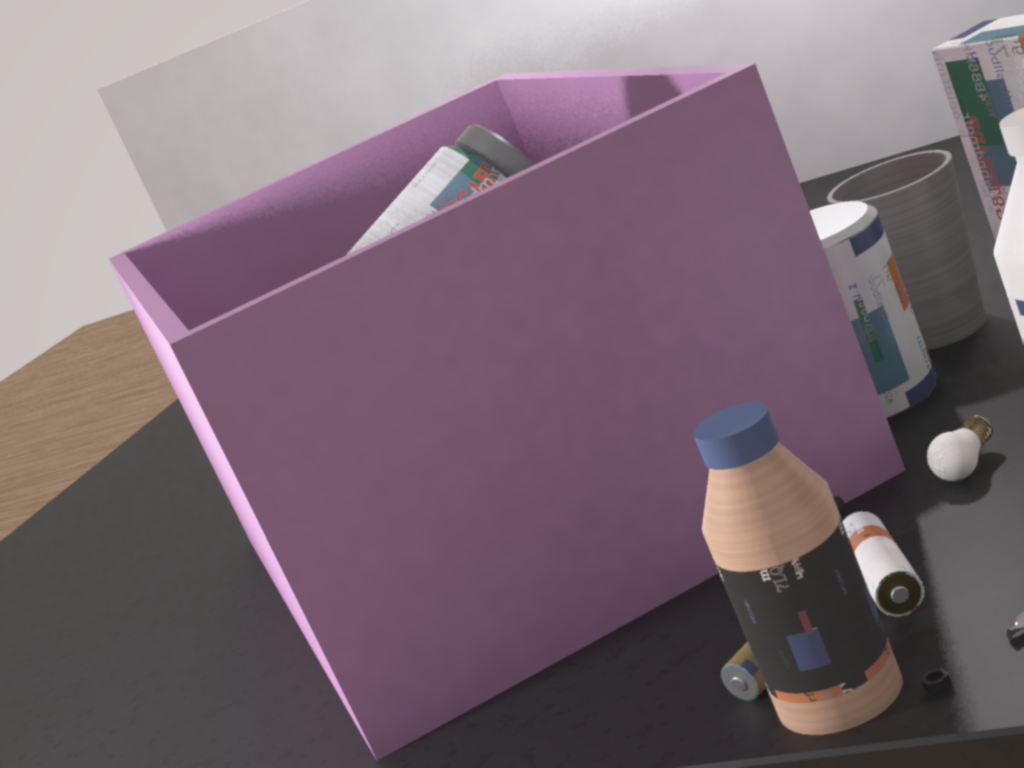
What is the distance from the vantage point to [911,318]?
2.938 ft

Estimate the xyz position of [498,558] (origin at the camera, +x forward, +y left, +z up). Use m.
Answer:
(0.775, 0.006, -0.082)

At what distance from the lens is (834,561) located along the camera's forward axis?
2.051ft

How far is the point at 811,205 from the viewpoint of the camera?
1376 mm

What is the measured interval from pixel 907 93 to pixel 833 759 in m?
0.883

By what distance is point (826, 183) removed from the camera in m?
1.423

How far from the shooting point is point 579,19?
58.00 inches

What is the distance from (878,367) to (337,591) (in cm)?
32.2

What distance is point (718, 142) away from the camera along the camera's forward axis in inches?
30.45

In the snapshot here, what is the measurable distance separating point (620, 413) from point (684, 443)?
3.7cm

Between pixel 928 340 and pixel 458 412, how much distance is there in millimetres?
344

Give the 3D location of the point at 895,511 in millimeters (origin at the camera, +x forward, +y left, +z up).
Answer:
(795, -185, -61)

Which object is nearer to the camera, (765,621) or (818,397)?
(765,621)

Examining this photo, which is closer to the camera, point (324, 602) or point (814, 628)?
point (814, 628)

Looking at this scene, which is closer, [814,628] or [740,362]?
[814,628]

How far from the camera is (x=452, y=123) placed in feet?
3.716

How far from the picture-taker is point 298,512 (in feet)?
2.436
